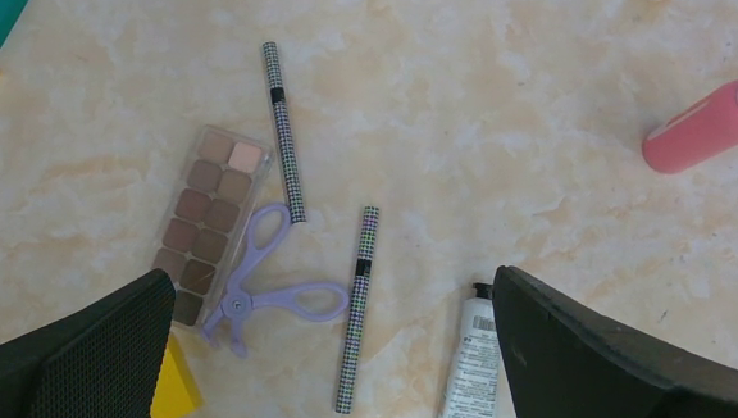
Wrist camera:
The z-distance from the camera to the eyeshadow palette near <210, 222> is 35.5 cm.
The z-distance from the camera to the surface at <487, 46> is 39.6 cm.
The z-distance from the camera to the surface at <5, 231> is 35.0 cm.
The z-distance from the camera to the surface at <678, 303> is 36.5 cm.
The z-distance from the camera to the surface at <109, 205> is 35.8 cm.
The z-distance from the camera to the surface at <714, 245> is 37.4 cm.
